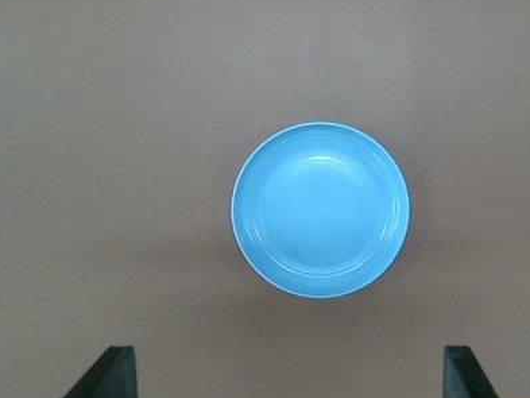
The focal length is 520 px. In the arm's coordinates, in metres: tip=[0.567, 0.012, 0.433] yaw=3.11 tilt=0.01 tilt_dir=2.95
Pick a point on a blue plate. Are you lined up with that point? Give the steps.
Blue plate: at (321, 200)
Going straight down, the gripper lands at: (311, 180)
Offset right in the picture ~ 0.011 m
Offset up in the picture ~ -0.023 m
Picture right, in the arm's axes = (cos(yaw), sin(yaw)) = (cos(3.11), sin(3.11)) = (-1.000, 0.032)
Picture up, in the arm's axes = (-sin(yaw), cos(yaw)) = (-0.032, -1.000)
Move = offset right * picture right + offset up * picture up = 0.011 * (-1.000, 0.032) + (-0.023) * (-0.032, -1.000) = (-0.010, 0.023) m
New position = tip + move = (0.567, 0.012) + (-0.010, 0.023) = (0.557, 0.035) m
Length of the move = sqrt((-0.010)**2 + 0.023**2) = 0.025 m
Lined up (within 0.02 m)? 0.025 >= 0.02, so no
